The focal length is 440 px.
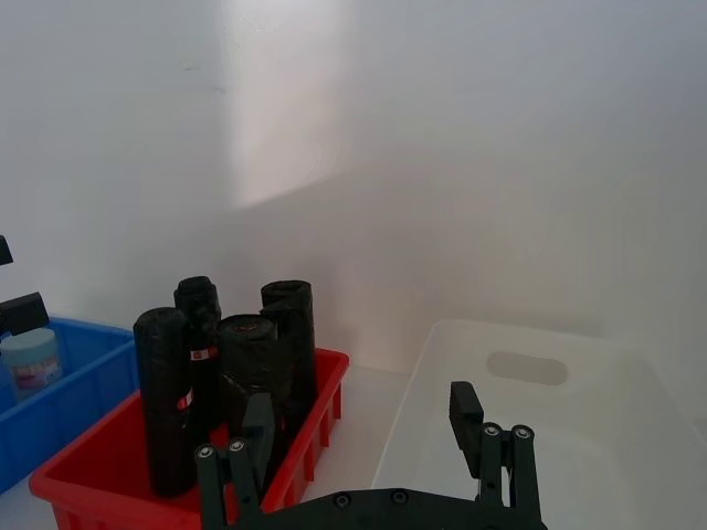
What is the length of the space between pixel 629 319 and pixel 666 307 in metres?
0.037

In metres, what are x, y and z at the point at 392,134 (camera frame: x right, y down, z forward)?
(0.045, -0.146, 0.483)

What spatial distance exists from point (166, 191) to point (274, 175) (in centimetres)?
16.6

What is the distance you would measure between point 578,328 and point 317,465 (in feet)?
1.058

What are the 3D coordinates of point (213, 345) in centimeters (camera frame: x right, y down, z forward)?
(-14.0, 8.0, 43.7)

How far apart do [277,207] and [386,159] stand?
5.98 inches

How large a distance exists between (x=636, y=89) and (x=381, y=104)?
0.802 feet

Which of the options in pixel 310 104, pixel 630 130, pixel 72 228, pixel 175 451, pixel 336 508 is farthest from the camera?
pixel 72 228

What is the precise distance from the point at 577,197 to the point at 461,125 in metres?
0.141

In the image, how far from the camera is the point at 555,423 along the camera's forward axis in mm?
452

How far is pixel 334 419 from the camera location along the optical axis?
47.2 centimetres

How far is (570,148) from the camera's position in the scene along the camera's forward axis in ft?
1.423

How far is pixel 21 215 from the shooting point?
0.679 m

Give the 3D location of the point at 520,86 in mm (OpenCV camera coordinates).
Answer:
(167, -178, 429)

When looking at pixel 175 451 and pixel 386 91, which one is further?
pixel 386 91

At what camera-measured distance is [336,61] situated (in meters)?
0.476

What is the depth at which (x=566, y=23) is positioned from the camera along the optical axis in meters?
0.400

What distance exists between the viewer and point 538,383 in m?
0.454

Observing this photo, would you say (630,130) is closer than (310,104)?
Yes

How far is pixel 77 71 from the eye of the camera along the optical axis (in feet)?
1.884

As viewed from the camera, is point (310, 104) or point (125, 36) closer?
point (310, 104)

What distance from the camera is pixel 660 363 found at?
0.477 metres

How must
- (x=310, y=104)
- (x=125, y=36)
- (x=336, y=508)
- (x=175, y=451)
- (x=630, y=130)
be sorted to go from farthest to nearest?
(x=125, y=36)
(x=310, y=104)
(x=630, y=130)
(x=175, y=451)
(x=336, y=508)
